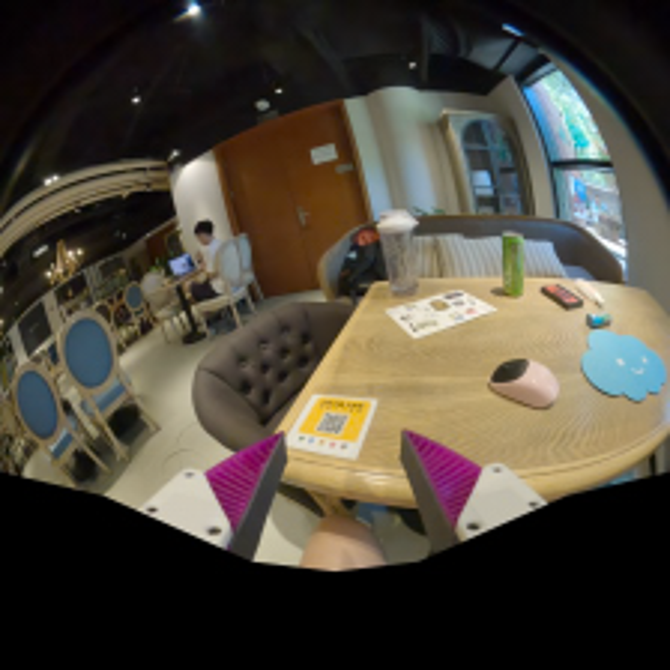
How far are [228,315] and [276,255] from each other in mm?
1104

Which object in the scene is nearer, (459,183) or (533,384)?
(533,384)

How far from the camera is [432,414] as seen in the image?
301 millimetres

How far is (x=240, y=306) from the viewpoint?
3.119 m

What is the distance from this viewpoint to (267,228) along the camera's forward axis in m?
3.243

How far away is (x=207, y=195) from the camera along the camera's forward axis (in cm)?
308.3

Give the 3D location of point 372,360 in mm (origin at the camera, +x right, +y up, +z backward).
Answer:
(62, -44, -436)

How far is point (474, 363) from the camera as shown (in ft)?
1.191

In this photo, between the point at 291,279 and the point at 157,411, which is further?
the point at 291,279

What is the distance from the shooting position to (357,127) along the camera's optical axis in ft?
7.774

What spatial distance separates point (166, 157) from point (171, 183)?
22.01 inches

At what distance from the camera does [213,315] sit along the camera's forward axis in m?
2.799

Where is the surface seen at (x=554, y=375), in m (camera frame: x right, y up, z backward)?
(0.325, -0.061, -0.278)

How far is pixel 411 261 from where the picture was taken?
0.610 meters

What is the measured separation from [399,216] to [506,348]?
1.267 feet

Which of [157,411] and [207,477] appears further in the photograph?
[157,411]

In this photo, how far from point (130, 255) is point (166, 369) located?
4.996 meters

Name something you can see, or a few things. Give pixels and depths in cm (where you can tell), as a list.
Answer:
- round light-blue mouse mat (623, 363)
- wooden table (450, 360): 38.6 cm
- printed sheet (438, 309): 54.5 cm
- person (210, 258): 233.8 cm
- grey tufted armchair (264, 360): 78.8 cm
- yellow-and-white QR-code card (330, 426): 32.5 cm
